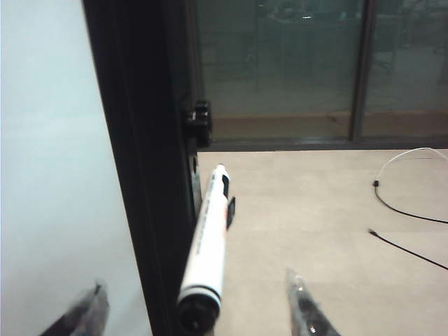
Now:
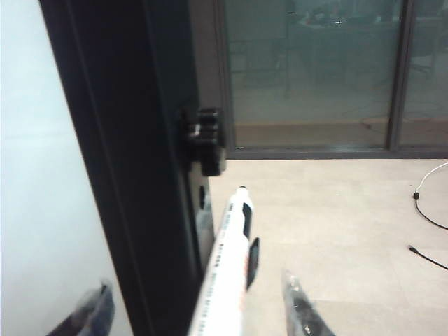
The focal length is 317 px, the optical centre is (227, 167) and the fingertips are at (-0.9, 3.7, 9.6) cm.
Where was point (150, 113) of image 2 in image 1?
[165, 103]
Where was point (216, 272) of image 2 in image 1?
[206, 216]
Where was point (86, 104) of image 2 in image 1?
[119, 97]
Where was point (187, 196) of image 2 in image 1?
[187, 162]
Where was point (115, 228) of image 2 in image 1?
[134, 189]
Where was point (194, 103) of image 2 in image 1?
[190, 97]
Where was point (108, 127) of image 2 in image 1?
[135, 113]
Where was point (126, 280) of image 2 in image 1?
[138, 236]
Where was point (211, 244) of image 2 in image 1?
[201, 202]
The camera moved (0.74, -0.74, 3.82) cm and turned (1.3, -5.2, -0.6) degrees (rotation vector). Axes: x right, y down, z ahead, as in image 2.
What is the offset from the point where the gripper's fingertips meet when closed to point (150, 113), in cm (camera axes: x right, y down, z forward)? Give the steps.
Match in image 1: (165, 103)
Lens distortion: small
Corrected for the turn = (165, 103) rotated by (-1.3, 5.2, 0.6) degrees = (195, 111)
Disparity in x = 195 - 150 = 45 px
Pixels from centre = 195 - 227 = -32 px
Depth = (focal length · move right - pixels from centre · move ahead) / disparity = (317 · 0.74 - (-32) · 3.82) / 45 = (234.58 - (-122.24)) / 45 = 356.82 / 45 = 7.9 cm
Right of the camera = (x - centre x) · depth / focal length = (150 - 227) · 7.9 / 317 = -1.9 cm
Down from the camera = (y - centre y) · depth / focal length = (113 - 167) · 7.9 / 317 = -1.3 cm
Offset = (right, down, depth) - fingertips = (-1.9, -1.3, 7.9) - (-0.9, 3.7, 9.6) = (-1.0, -5.0, -1.7) cm
If I closed now, would that point be between the fingertips? no
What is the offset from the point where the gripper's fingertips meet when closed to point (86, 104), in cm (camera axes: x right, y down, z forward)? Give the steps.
Match in image 1: (119, 97)
Lens distortion: small
Corrected for the turn = (119, 97) rotated by (-1.3, 5.2, 0.6) degrees = (151, 105)
Disparity in x = 151 - 86 = 65 px
Pixels from centre = 151 - 227 = -76 px
Depth = (focal length · move right - pixels from centre · move ahead) / disparity = (317 · 0.74 - (-76) · 3.82) / 65 = (234.58 - (-290.32)) / 65 = 524.9 / 65 = 8.1 cm
Right of the camera = (x - centre x) · depth / focal length = (86 - 227) · 8.1 / 317 = -3.6 cm
Down from the camera = (y - centre y) · depth / focal length = (104 - 167) · 8.1 / 317 = -1.6 cm
Offset = (right, down, depth) - fingertips = (-3.6, -1.6, 8.1) - (-0.9, 3.7, 9.6) = (-2.7, -5.3, -1.5) cm
If I closed now, would that point be between the fingertips? no
